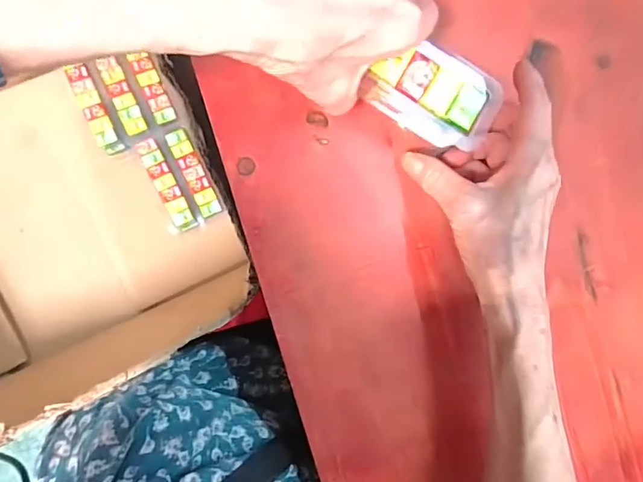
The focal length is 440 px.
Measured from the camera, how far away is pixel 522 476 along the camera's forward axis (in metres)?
0.245

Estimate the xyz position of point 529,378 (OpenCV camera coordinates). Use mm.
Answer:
(115, 76, 243)

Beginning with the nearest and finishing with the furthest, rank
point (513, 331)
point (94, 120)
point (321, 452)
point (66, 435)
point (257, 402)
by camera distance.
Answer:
point (513, 331), point (321, 452), point (66, 435), point (257, 402), point (94, 120)

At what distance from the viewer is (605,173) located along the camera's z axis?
12.80 inches

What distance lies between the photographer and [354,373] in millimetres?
294

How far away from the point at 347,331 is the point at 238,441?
0.122 m

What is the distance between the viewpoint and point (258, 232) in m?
0.287

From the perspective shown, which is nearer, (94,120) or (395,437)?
(395,437)

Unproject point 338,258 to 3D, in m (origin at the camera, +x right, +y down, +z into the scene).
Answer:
(0.011, 0.012, 0.295)

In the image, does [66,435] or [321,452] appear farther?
[66,435]

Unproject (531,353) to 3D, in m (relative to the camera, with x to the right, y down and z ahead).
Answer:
(0.116, 0.063, 0.244)

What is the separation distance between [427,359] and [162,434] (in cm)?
19.4

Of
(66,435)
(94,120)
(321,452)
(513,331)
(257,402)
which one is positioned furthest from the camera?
(94,120)

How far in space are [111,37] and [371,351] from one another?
23.0 centimetres

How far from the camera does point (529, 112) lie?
260mm

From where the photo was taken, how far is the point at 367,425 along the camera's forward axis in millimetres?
300

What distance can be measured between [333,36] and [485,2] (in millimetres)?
168

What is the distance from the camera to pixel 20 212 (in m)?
0.604

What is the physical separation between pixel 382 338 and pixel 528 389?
0.306 ft

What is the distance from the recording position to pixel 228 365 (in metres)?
0.384

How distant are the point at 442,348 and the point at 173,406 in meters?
0.202

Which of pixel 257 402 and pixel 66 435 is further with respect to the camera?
pixel 257 402

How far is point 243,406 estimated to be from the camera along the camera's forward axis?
35.8 centimetres
